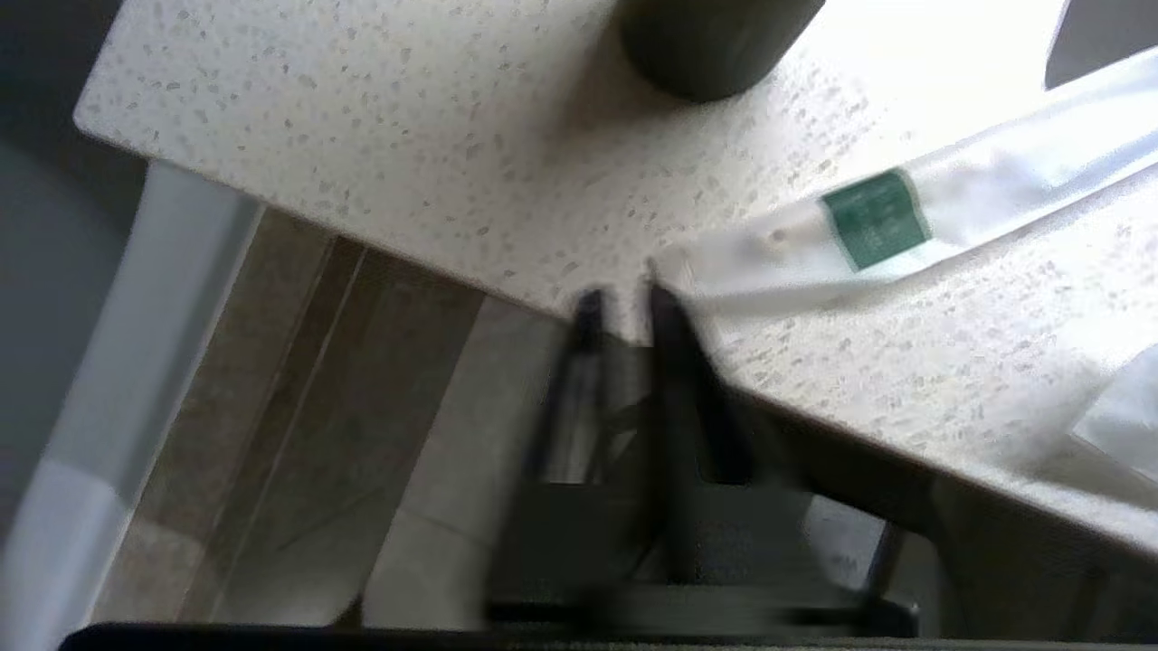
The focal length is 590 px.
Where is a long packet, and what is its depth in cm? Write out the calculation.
Pixel: (904, 226)
Edges: (906, 162), (946, 259)
Size in pixels = sqrt((946 - 906)^2 + (259 - 162)^2) = 105 px
True size ≈ 3.4 cm
Distance = focal length * true size / size in pixels = 590 * 3.4 / 105 = 19.1 cm
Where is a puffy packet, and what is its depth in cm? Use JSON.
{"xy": [1122, 425], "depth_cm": 17.5}
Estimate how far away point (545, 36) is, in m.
0.21
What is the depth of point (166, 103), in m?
0.21
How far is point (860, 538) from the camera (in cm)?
79.8
